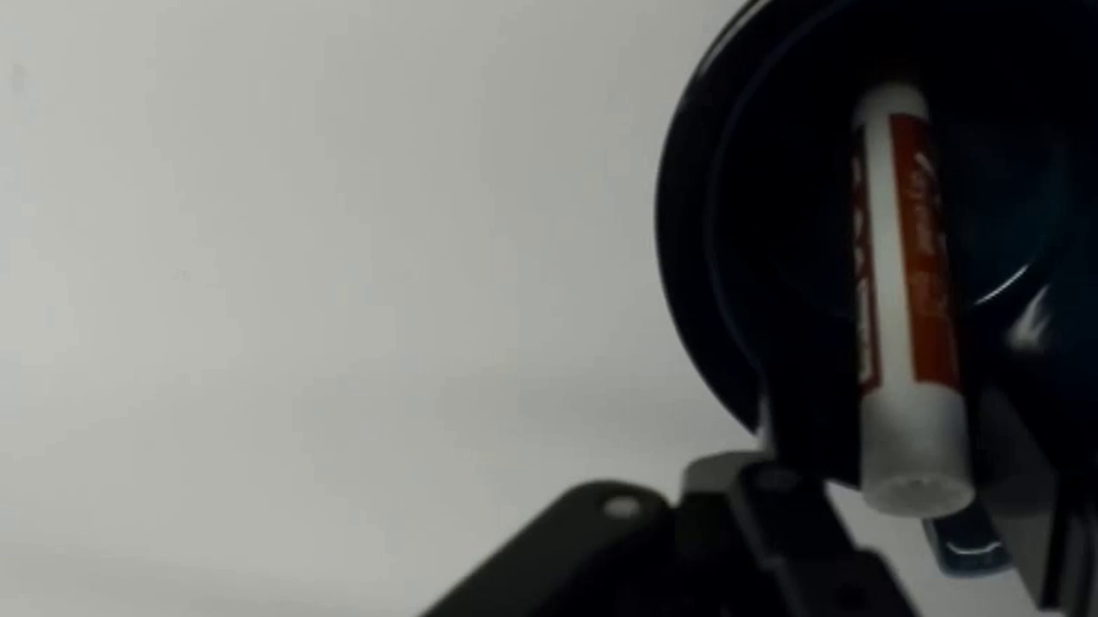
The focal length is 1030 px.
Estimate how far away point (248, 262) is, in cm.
28.1
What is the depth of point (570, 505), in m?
0.121
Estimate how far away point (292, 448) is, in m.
0.295
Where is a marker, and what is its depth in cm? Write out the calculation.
Location: (914, 410)
Opposite edges: (856, 305), (950, 296)
Span in pixels = sqrt((950 - 856)^2 + (305 - 296)^2) = 94 px
True span ≈ 1.7 cm
Depth = focal length * true span / span in pixels = 1030 * 1.7 / 94 = 18.6 cm
